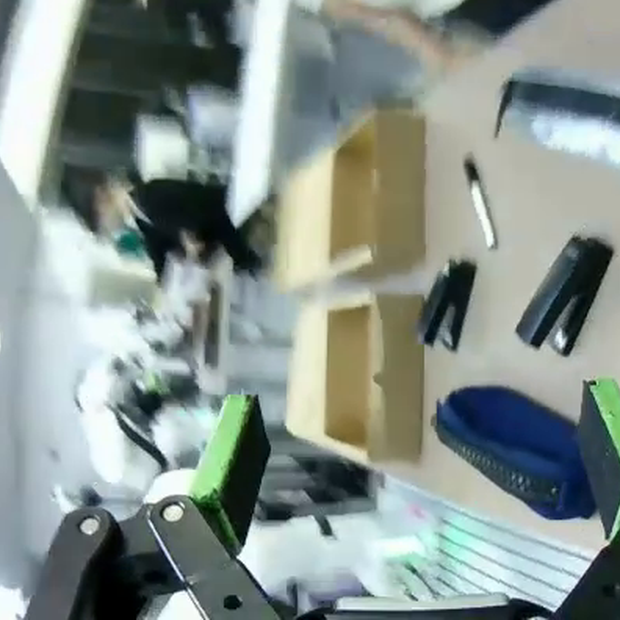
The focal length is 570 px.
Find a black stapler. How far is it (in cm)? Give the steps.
Position in the image: (562, 299)
Endpoints: (539, 346), (593, 238)
Apparent size = √((593 - 539)² + (346 - 238)²) = 121 px
True size ≈ 11.6 cm
Distance from the camera = focal length · true size / apparent size = 570 · 11.6 / 121 = 54.6 cm
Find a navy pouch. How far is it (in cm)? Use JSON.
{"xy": [520, 443], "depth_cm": 52.4}
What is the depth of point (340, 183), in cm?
101.9
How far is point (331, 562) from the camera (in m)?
0.934
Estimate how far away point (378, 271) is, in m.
0.909
